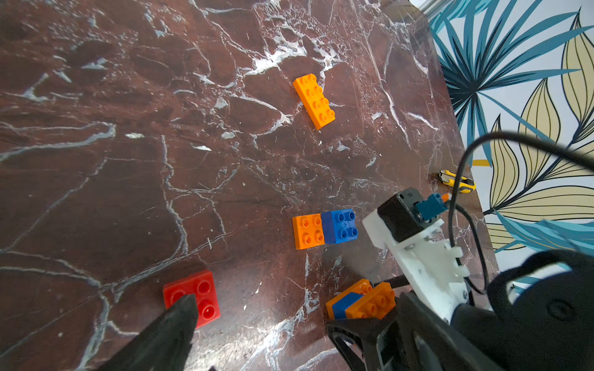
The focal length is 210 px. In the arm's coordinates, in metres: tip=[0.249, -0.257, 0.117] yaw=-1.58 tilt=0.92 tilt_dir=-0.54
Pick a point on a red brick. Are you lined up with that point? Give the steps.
Red brick: pixel (205, 298)
Going straight down, the gripper lands at: (227, 278)
Gap right in the image ≈ -0.021 m
Gap up in the image ≈ -0.009 m
Image right, in the arm's axes = (cos(yaw), sin(yaw)) = (cos(-1.58), sin(-1.58)) = (-0.009, -1.000)
Image up, in the arm's axes = (-sin(yaw), cos(yaw)) = (1.000, -0.009)
Move = gap right * image right + gap up * image up = -0.021 * (-0.009, -1.000) + (-0.009) * (1.000, -0.009) = (-0.009, 0.021) m
New position = tip + move = (0.249, -0.257) + (-0.009, 0.021) = (0.240, -0.236) m
Length of the move = sqrt((-0.009)^2 + 0.021^2) = 0.023 m
Lined up (within 0.02 m)? 0.023 >= 0.02, so no
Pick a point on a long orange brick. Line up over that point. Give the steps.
Long orange brick: pixel (314, 101)
Going straight down, the gripper lands at: (227, 278)
Gap right in the image ≈ 0.087 m
Gap up in the image ≈ 0.193 m
Image right, in the arm's axes = (cos(yaw), sin(yaw)) = (cos(-1.58), sin(-1.58)) = (-0.009, -1.000)
Image up, in the arm's axes = (-sin(yaw), cos(yaw)) = (1.000, -0.009)
Move = gap right * image right + gap up * image up = 0.087 * (-0.009, -1.000) + 0.193 * (1.000, -0.009) = (0.192, -0.089) m
New position = tip + move = (0.249, -0.257) + (0.192, -0.089) = (0.441, -0.346) m
Length of the move = sqrt(0.192^2 + (-0.089)^2) = 0.212 m
Lined up already (within 0.02 m)? 0.212 >= 0.02, so no
